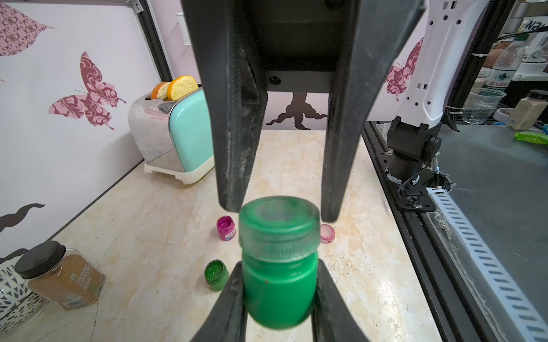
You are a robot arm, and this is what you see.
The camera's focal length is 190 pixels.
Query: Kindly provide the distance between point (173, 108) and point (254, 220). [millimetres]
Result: around 445 mm
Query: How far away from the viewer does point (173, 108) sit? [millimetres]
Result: around 433 mm
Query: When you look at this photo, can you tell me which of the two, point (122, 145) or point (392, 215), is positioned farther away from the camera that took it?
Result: point (122, 145)
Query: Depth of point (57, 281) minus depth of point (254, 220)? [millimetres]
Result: around 183 mm
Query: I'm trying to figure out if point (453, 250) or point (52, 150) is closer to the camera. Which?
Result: point (453, 250)
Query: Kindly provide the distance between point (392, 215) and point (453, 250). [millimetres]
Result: around 100 mm
